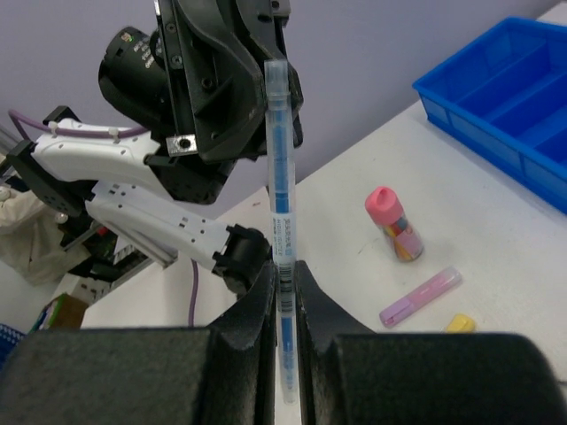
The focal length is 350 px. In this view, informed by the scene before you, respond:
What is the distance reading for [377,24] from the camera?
0.66 metres

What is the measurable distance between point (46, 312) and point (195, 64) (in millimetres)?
2744

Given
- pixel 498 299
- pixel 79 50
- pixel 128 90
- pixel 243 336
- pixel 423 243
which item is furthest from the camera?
pixel 79 50

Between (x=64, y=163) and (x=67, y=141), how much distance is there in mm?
28

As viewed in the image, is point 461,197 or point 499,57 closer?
point 461,197

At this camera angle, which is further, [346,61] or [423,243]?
[346,61]

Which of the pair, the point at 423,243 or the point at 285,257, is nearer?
the point at 285,257

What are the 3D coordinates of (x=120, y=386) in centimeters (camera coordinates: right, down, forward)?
(-1.5, 1.5, 3.0)

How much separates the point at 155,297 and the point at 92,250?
875mm

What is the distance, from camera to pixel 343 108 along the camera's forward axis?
0.74 meters

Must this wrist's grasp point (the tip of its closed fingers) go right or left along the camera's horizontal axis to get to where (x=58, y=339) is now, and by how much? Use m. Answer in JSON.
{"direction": "left", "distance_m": 0.021}

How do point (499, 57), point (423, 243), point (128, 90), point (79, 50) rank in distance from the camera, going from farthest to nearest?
point (499, 57), point (79, 50), point (423, 243), point (128, 90)

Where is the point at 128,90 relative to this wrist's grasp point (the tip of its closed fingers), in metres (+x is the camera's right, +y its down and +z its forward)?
(-0.120, -0.114, 0.110)

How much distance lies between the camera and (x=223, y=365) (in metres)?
0.04

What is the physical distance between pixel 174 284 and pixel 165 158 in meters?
0.53

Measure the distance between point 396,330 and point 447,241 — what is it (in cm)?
14.7

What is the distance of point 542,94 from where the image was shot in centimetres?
49.1

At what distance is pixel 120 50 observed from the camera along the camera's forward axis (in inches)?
9.79

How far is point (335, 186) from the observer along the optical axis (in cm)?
70.1

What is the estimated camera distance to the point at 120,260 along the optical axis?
1129 mm

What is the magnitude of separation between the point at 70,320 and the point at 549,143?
2.64 m

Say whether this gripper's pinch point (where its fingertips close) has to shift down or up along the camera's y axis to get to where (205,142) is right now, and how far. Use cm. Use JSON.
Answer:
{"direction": "up", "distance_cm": 5.7}

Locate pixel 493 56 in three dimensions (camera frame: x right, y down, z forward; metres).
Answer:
(0.361, -0.289, 0.614)

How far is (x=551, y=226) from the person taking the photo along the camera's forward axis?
42.8cm

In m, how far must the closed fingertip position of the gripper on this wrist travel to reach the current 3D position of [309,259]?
0.47

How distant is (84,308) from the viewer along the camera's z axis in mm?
2370

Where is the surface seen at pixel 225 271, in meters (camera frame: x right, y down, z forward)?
(-0.094, 0.077, 0.501)
